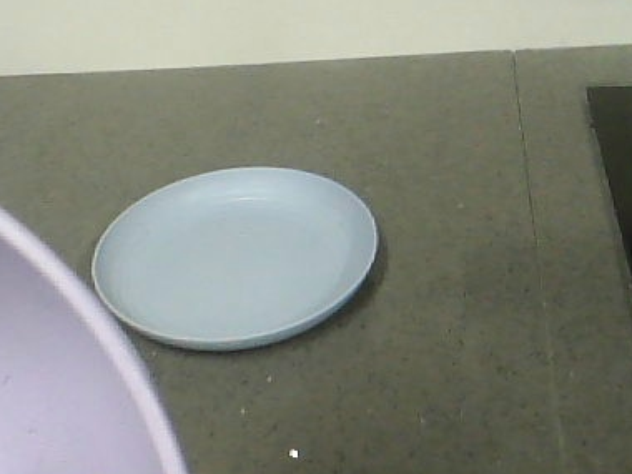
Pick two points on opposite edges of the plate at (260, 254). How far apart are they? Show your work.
True size ≈ 22.0 cm
Edges: (94, 279), (377, 238)
Size in pixels = √((377 - 94)² + (279 - 238)²) = 286 px
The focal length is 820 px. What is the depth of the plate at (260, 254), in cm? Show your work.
Depth = focal length × true size / size in pixels = 820 × 22.0 / 286 = 63.1 cm
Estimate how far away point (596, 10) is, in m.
0.851
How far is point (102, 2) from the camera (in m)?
0.960
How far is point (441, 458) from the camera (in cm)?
49.3
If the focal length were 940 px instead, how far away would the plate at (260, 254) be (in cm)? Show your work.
Depth = focal length × true size / size in pixels = 940 × 22.0 / 286 = 72.3 cm
